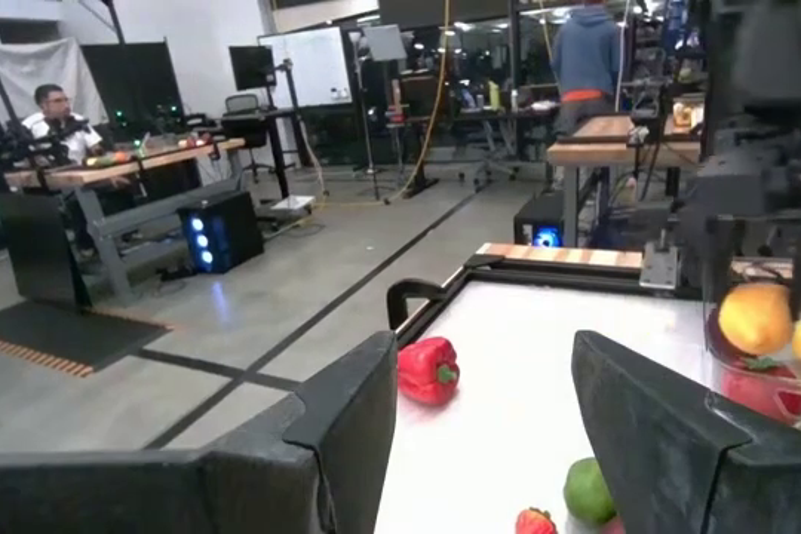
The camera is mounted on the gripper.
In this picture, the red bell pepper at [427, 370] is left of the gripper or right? Compared with the jaws, the red bell pepper at [427, 370] is off to the left.
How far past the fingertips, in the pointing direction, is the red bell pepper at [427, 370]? The forward distance from the fingertips along the gripper's pointing direction to the red bell pepper at [427, 370] is 361 mm.
